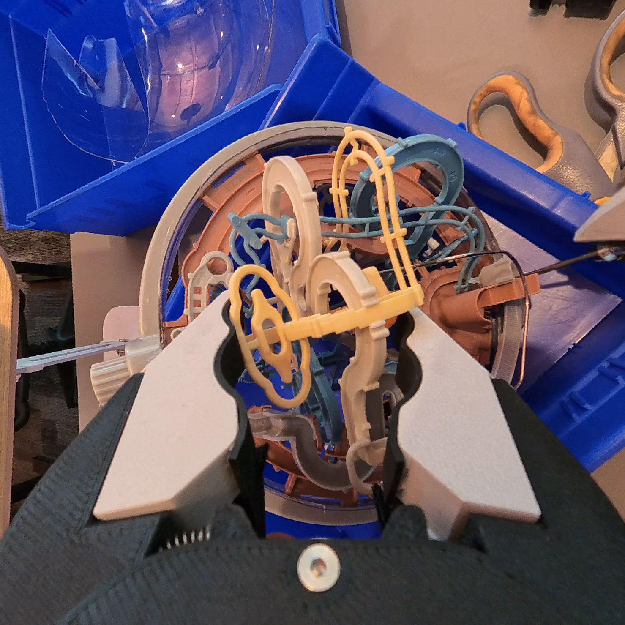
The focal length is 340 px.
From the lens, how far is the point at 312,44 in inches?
7.01

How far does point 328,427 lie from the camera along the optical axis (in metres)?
0.140

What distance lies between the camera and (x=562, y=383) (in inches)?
7.12

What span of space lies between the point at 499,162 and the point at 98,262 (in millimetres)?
416

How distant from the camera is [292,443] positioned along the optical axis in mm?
134

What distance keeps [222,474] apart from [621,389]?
6.38 inches

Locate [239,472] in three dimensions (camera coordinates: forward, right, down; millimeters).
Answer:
(70, -15, 34)

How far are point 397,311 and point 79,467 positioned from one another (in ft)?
0.286

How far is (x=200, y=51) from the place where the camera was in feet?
0.960

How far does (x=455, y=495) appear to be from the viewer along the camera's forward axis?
5.9 cm

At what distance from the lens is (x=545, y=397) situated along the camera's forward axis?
185mm

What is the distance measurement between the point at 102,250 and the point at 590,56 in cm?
46.2

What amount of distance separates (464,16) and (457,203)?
14.1 centimetres

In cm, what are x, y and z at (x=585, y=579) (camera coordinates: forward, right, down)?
(4.8, 4.1, 4.0)

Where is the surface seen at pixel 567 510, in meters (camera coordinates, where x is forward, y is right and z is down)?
(0.057, 0.045, 0.035)

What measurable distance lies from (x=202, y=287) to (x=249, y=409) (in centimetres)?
6.2

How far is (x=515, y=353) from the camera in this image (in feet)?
0.600

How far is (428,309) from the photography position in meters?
0.195
